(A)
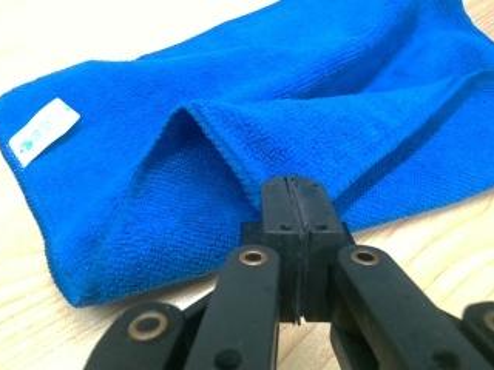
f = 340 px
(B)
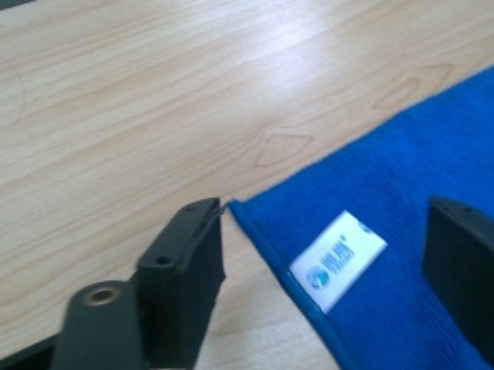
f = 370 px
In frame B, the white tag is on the right.
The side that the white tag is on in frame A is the left.
